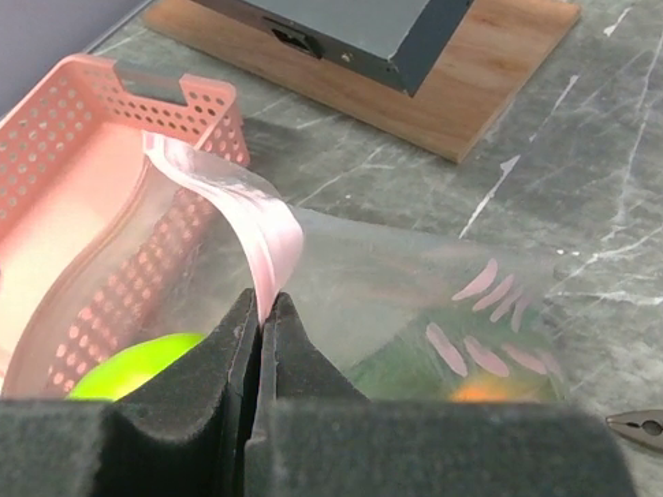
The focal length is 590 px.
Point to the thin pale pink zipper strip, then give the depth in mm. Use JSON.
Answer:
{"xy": [252, 225], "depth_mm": 133}

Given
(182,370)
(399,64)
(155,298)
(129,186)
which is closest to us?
(182,370)

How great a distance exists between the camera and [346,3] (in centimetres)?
28.5

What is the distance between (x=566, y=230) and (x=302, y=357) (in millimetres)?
411

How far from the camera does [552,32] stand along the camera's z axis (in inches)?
22.70

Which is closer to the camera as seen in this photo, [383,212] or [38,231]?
[383,212]

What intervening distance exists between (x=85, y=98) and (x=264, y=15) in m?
0.34

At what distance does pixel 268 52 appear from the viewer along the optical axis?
2.045 ft

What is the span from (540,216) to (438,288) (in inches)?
4.03

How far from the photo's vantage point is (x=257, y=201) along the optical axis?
145mm

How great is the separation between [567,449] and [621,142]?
53.1 centimetres

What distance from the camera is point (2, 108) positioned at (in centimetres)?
69.7

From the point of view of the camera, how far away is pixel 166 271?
18.66 inches

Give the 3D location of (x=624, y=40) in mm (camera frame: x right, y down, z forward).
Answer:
(272, -195, 566)

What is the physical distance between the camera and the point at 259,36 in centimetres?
63.7

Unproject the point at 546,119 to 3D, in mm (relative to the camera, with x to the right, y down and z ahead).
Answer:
(186, -113, 528)

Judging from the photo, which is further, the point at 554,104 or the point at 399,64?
the point at 554,104

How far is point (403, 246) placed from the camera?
1.568 ft
